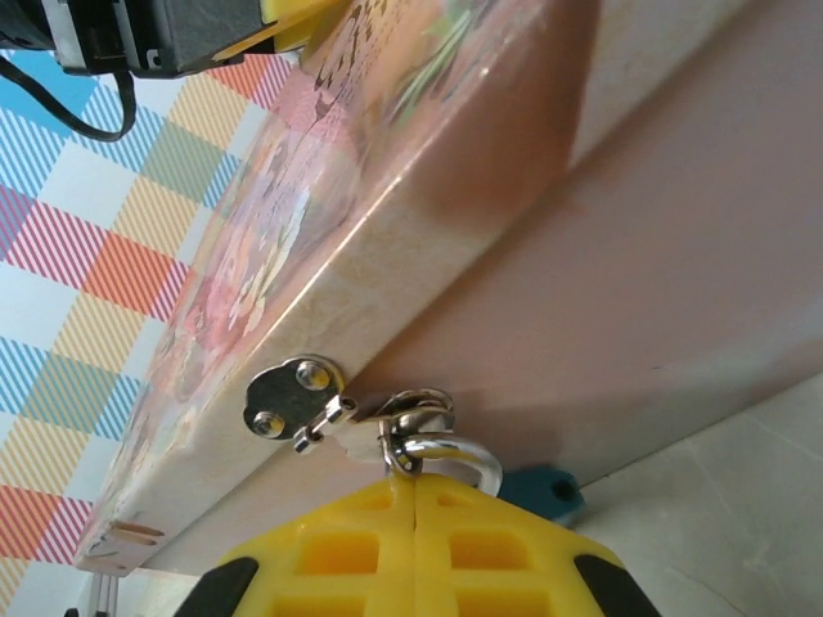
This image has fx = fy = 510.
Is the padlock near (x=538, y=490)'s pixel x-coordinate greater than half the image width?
yes

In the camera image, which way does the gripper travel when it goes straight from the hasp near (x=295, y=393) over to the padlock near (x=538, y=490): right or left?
right

